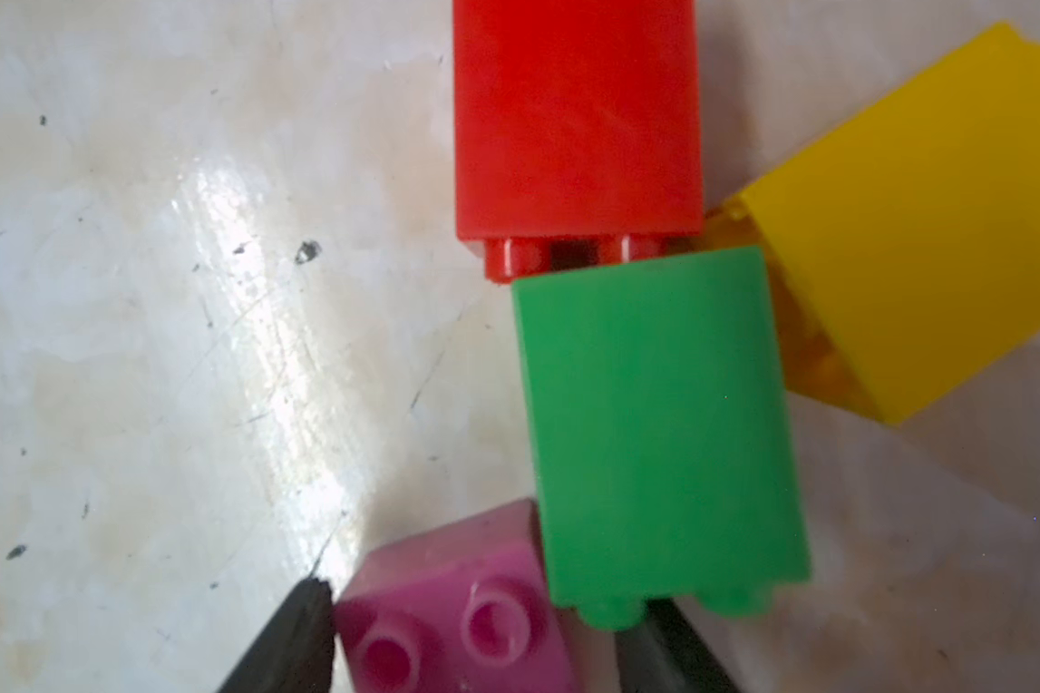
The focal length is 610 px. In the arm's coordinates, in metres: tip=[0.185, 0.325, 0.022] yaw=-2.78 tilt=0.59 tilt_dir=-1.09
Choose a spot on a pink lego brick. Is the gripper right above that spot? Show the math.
Pink lego brick: at (451, 634)
Where the gripper would land: (477, 612)
Error right in the image ~ -0.003 m
Error up in the image ~ 0.000 m
Image right, in the arm's axes = (cos(yaw), sin(yaw)) = (cos(-2.78), sin(-2.78)) = (-0.935, -0.354)
Image up, in the arm's axes = (-sin(yaw), cos(yaw)) = (0.354, -0.935)
Move = error right * image right + error up * image up = -0.003 * (-0.935, -0.354) + 0.000 * (0.354, -0.935) = (0.003, 0.001) m
New position = tip + move = (0.185, 0.325) + (0.003, 0.001) = (0.188, 0.326) m
Distance to move = sqrt(0.003**2 + 0.001**2) = 0.003 m
Lined up (within 0.02 m)? 0.003 < 0.02, so yes
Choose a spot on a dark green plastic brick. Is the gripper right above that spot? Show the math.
Dark green plastic brick: at (650, 355)
Where the gripper would land: (477, 612)
Error right in the image ~ 0.023 m
Error up in the image ~ 0.038 m
Image right, in the arm's axes = (cos(yaw), sin(yaw)) = (cos(-2.78), sin(-2.78)) = (-0.935, -0.354)
Image up, in the arm's axes = (-sin(yaw), cos(yaw)) = (0.354, -0.935)
Move = error right * image right + error up * image up = 0.023 * (-0.935, -0.354) + 0.038 * (0.354, -0.935) = (-0.008, -0.044) m
New position = tip + move = (0.185, 0.325) + (-0.008, -0.044) = (0.177, 0.281) m
Distance to move = sqrt((-0.008)**2 + (-0.044)**2) = 0.045 m
Lined up (within 0.02 m)? 0.045 >= 0.02, so no
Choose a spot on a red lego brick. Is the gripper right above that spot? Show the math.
Red lego brick: at (578, 101)
Where the gripper would land: (477, 612)
Error right in the image ~ 0.014 m
Error up in the image ~ 0.068 m
Image right, in the arm's axes = (cos(yaw), sin(yaw)) = (cos(-2.78), sin(-2.78)) = (-0.935, -0.354)
Image up, in the arm's axes = (-sin(yaw), cos(yaw)) = (0.354, -0.935)
Move = error right * image right + error up * image up = 0.014 * (-0.935, -0.354) + 0.068 * (0.354, -0.935) = (0.011, -0.069) m
New position = tip + move = (0.185, 0.325) + (0.011, -0.069) = (0.196, 0.256) m
Distance to move = sqrt(0.011**2 + (-0.069)**2) = 0.070 m
Lined up (within 0.02 m)? 0.070 >= 0.02, so no
